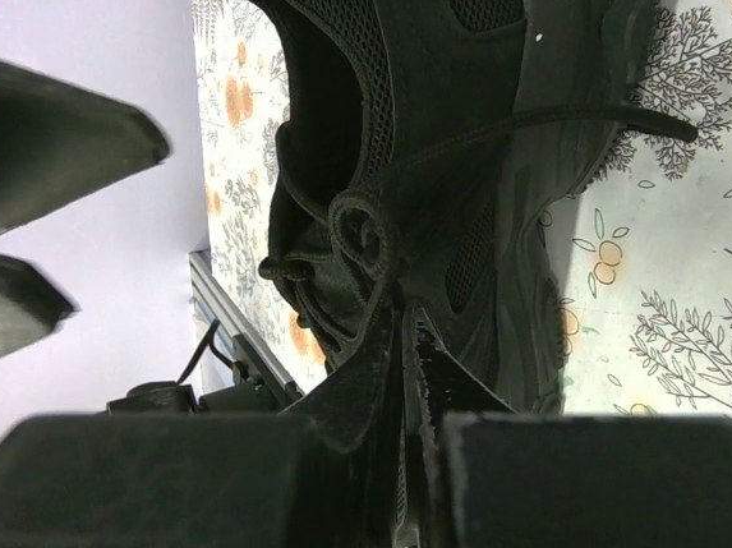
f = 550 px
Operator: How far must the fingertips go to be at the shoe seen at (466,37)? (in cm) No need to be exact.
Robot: Roughly 7cm
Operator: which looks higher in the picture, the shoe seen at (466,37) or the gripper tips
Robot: The shoe seen at (466,37)
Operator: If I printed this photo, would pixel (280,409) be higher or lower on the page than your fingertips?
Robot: Lower
